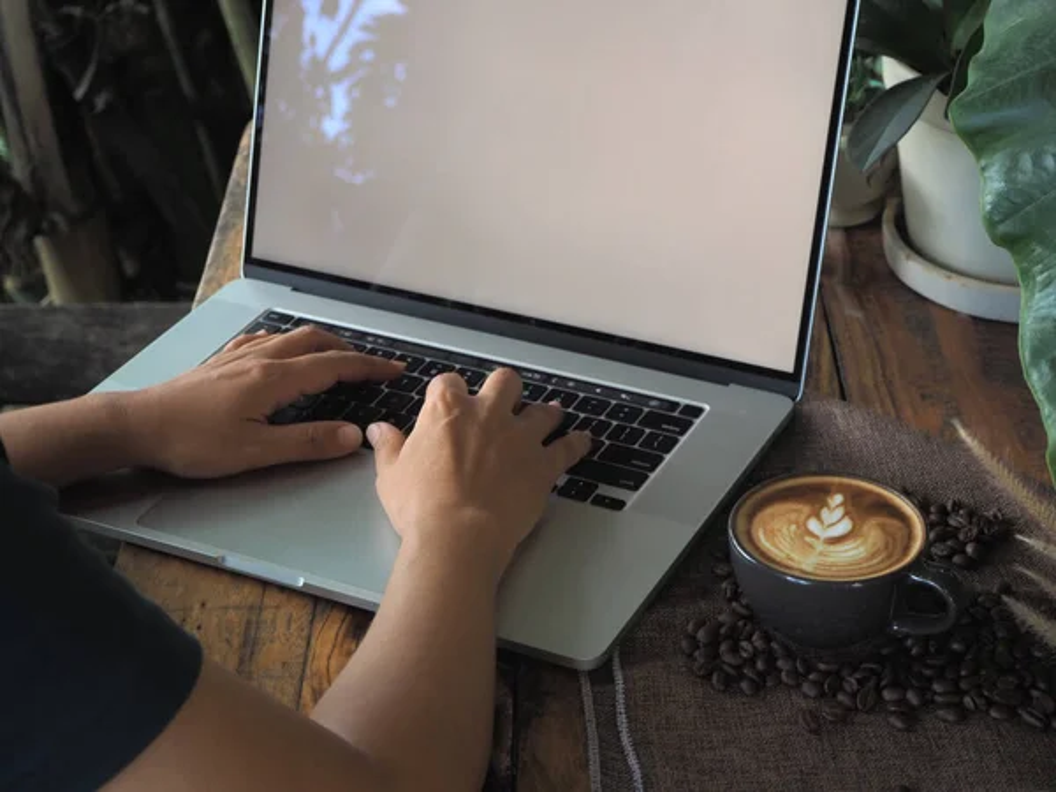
### Measure the straight-line distance from the white ceramic pot seen at (944, 194) to the laptop keyboard seen at (585, 409). [cm] Digits only.
29.1

### Would a 4 centimetres slot accommodate the coffee cup widthwise? Yes or no?
no

### How long is the laptop keyboard in reality, in cm? Digits only.
25.7

### nearer the camera? the white ceramic pot seen at (944, 194) or the coffee cup
coffee cup

